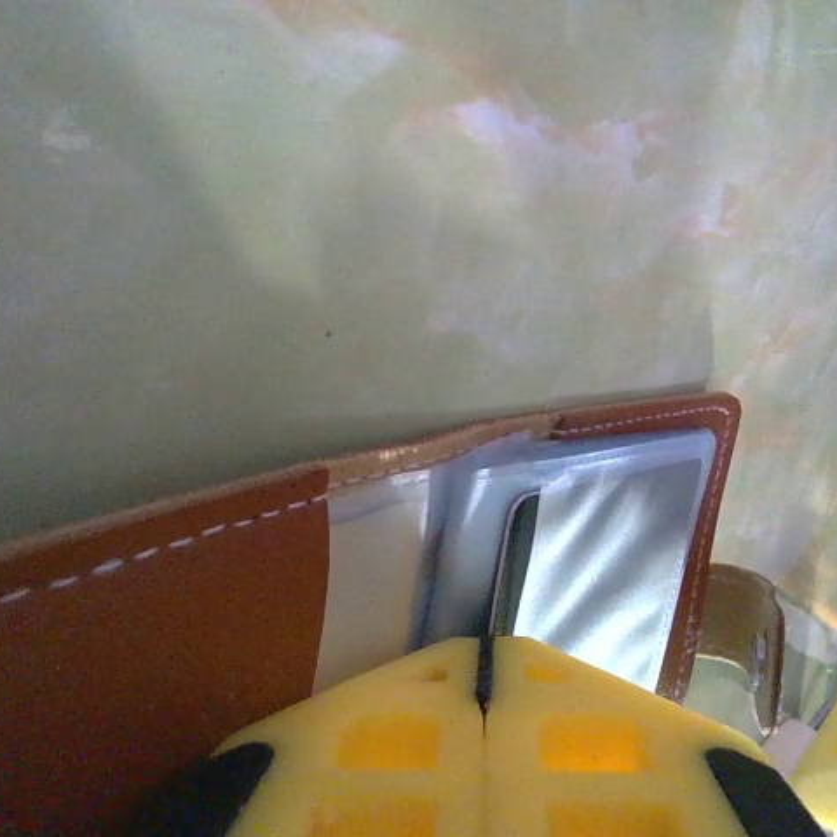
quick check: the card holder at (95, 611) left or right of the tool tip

Left

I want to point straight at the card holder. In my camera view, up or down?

Up

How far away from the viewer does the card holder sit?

5.3 cm

